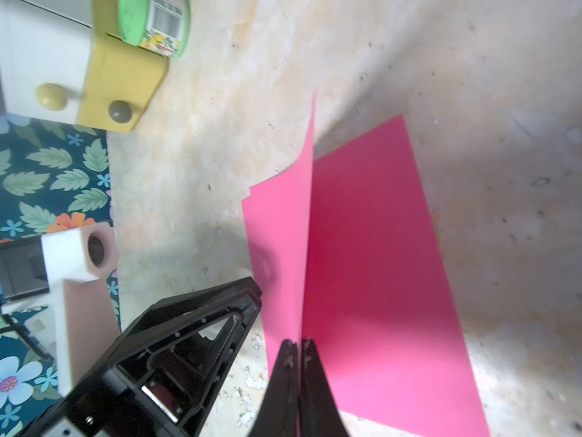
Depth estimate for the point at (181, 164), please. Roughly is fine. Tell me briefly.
Estimated at 305 millimeters.
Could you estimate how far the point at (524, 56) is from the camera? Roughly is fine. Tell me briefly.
Looks like 90 millimeters.
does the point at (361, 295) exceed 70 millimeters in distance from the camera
yes
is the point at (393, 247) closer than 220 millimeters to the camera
yes
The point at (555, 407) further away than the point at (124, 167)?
no
